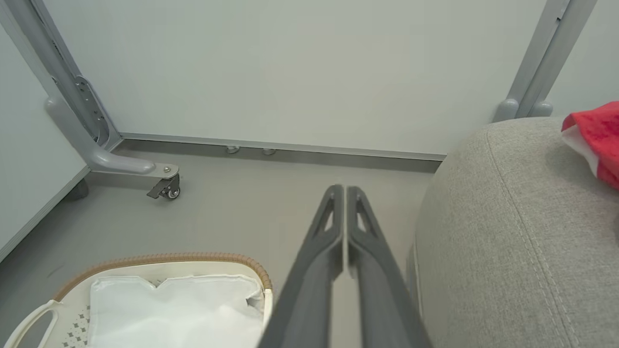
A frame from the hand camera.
Prompt: From the camera, how far is the seat at pixel column 522, row 241? Round it. Don't use digits.
Response: Twenty-two centimetres.

Prompt: From the camera, how far is the point at column 252, row 277? Round it. Don't use digits.
Response: Forty-two centimetres.

Prompt: Along the viewing direction, how far away is the point at column 514, row 34? Round it. Don't use digits.
Response: Forty-seven centimetres.

Prompt: What's the additional depth of the point at column 154, row 175 compared with the point at column 481, row 227? Round it. Don't use digits.
Response: Forty-two centimetres.

Prompt: If you measured straight from the point at column 494, row 154 to the point at column 269, row 9 with a ruler, what would you get? Round it. Don't use digits.
Response: Forty-five centimetres.

